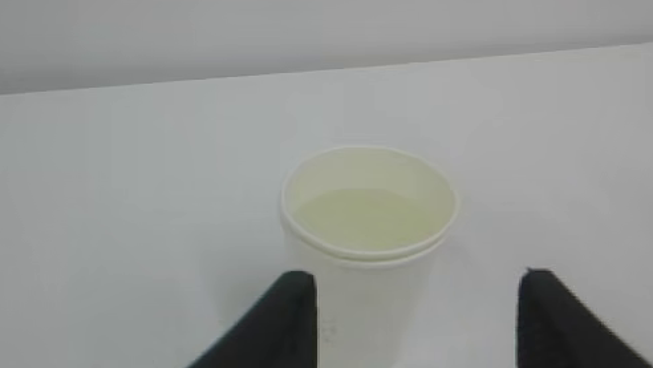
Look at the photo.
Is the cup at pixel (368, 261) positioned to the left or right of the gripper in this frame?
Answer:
Left, judging by the image.
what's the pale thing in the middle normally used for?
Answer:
It's normally used for holding a drink.
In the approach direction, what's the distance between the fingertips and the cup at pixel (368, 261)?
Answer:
Estimated 104 mm.
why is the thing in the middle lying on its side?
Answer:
It isn't, it's standing upright.
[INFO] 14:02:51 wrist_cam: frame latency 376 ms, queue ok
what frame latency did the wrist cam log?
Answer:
376 ms
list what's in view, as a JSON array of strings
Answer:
["pale cup", "white tabletop", "two black gripper fingers"]
